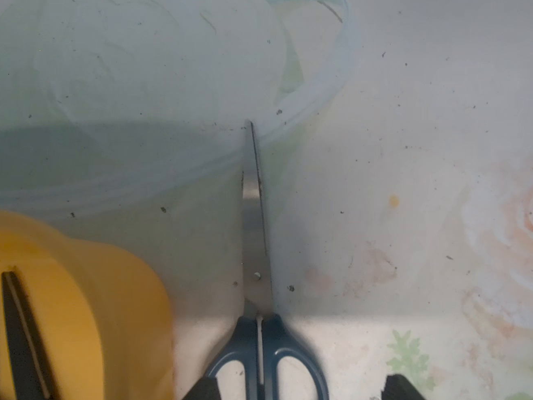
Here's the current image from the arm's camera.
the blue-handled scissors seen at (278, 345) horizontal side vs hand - left
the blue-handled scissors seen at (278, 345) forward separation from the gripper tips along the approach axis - 3.8cm
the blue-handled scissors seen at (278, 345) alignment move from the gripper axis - 1.2cm to the left, then 3.0cm down
